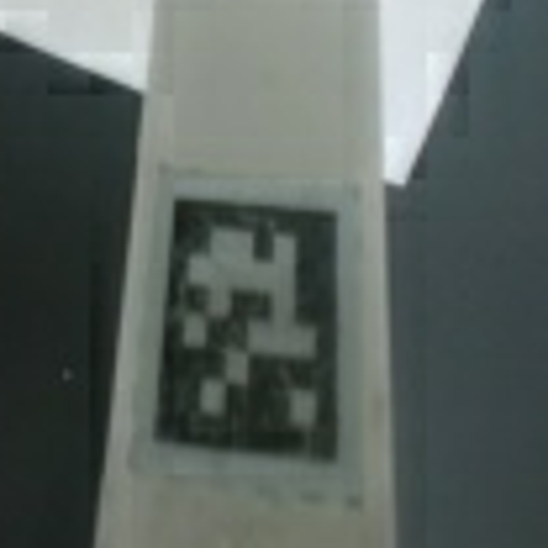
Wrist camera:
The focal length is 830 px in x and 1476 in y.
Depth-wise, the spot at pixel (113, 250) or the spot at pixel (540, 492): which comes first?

the spot at pixel (113, 250)

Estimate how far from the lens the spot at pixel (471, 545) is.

31.8 centimetres

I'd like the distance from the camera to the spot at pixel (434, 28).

17.3 centimetres

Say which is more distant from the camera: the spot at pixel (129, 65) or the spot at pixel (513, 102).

the spot at pixel (513, 102)

